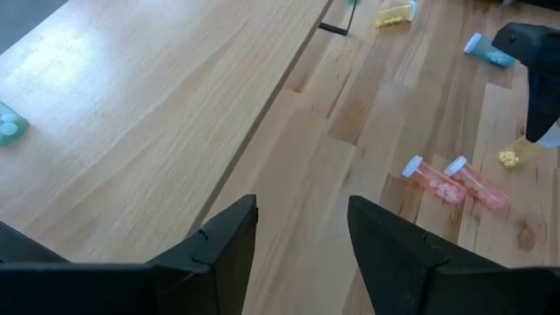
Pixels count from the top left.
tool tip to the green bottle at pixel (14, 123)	190 millimeters
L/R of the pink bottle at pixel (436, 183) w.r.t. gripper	Right
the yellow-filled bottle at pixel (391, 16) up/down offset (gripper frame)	Up 116 millimeters
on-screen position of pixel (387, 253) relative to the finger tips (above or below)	Below
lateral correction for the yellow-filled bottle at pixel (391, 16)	Right
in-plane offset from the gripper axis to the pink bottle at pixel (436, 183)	Right 163 millimeters / down 78 millimeters
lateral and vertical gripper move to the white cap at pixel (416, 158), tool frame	Right 138 millimeters / down 50 millimeters
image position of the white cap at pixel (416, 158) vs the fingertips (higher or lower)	Higher
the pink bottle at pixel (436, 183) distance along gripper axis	194 millimeters
